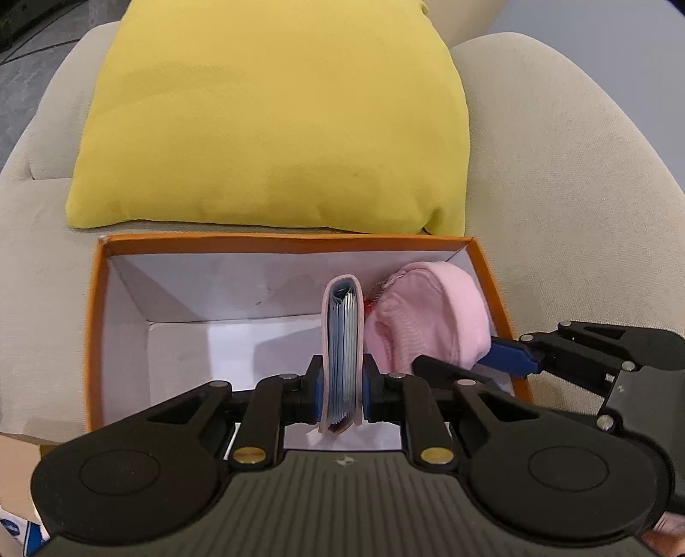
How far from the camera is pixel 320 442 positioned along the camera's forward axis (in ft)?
0.67

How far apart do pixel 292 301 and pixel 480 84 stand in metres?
0.42

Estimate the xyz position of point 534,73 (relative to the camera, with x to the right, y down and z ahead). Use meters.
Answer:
(0.263, -0.298, 0.315)

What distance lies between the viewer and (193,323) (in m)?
0.21

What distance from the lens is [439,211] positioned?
1.091 feet

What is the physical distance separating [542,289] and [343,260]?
0.807 feet

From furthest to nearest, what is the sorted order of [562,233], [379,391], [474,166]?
[474,166]
[562,233]
[379,391]

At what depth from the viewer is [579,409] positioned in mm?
245

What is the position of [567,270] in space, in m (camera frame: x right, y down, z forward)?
(0.232, -0.017, 0.278)

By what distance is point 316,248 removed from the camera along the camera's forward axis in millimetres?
161

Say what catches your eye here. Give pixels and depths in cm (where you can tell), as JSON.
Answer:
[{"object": "yellow cushion", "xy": [275, 121], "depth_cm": 21.8}, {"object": "beige sofa", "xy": [579, 193], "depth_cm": 27.1}, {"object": "orange box", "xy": [275, 247], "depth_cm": 15.1}, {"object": "pouch", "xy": [433, 318]}, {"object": "pink card wallet", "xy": [343, 335], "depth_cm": 13.9}]

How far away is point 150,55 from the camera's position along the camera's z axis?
17.3 centimetres

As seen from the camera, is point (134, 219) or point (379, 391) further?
point (134, 219)

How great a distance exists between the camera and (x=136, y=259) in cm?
12.6

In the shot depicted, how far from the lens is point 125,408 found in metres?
0.12

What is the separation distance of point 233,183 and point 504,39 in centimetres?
48.7

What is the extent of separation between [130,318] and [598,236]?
403 mm

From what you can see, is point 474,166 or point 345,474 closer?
point 345,474
